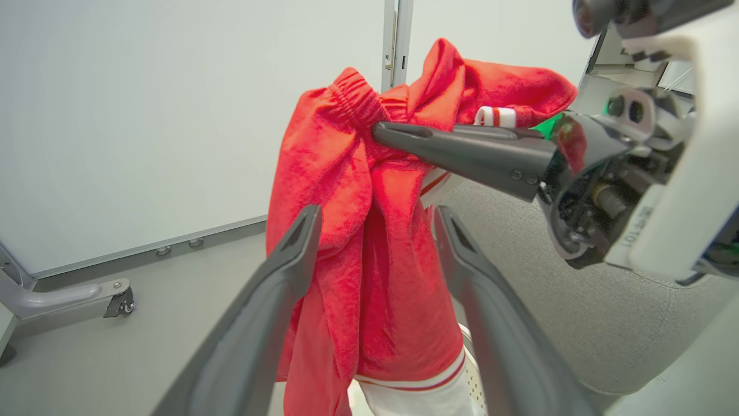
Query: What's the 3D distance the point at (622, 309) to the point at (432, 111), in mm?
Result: 464mm.
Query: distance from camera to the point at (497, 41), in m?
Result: 0.939m.
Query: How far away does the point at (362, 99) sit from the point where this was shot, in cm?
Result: 13.7cm.
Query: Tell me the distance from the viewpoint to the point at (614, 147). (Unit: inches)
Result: 4.2in.
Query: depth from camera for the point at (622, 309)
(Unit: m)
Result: 0.401m.
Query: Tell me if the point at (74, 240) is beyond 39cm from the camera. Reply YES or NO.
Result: YES.
